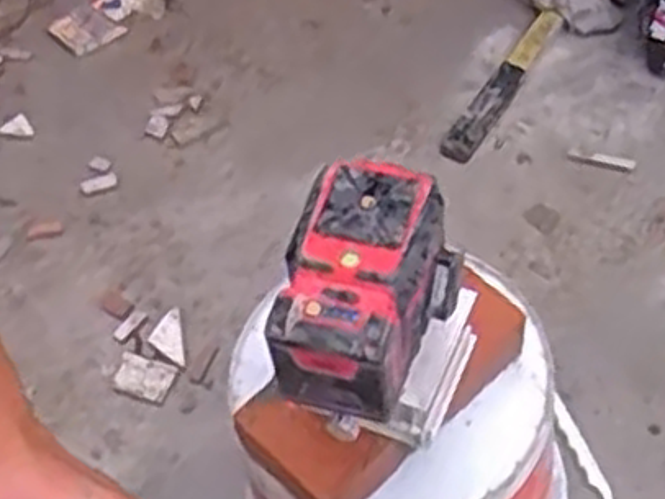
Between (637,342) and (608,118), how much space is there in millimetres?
374

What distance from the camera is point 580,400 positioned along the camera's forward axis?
1.123 metres

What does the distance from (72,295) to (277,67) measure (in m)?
0.416

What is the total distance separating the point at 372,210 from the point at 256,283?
2.026 ft

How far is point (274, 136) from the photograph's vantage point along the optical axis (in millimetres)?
1356

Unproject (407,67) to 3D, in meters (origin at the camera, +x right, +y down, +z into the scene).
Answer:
(0.098, -0.240, 1.459)

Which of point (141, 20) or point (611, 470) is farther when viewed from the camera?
point (141, 20)

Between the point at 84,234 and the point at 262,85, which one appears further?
the point at 262,85

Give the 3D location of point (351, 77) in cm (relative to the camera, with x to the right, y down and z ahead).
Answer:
(2.5, -22.4, 144.5)

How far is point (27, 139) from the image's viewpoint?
1.364 meters

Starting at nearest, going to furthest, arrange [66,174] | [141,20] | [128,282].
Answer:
1. [128,282]
2. [66,174]
3. [141,20]

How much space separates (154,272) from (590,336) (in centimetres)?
47.6

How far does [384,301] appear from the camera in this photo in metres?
0.592

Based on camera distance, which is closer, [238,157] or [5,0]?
[238,157]

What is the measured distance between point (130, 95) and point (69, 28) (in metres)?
0.160

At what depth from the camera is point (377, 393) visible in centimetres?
60.0

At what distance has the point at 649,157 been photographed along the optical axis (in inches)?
54.39

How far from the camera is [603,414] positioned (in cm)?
111.1

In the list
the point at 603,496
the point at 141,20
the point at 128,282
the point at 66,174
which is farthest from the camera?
the point at 141,20

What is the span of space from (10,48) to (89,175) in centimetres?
25.0

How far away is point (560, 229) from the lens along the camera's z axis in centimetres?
129.2

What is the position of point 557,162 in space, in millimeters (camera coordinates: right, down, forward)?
(282, -109, 1374)

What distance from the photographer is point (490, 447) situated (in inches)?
30.77
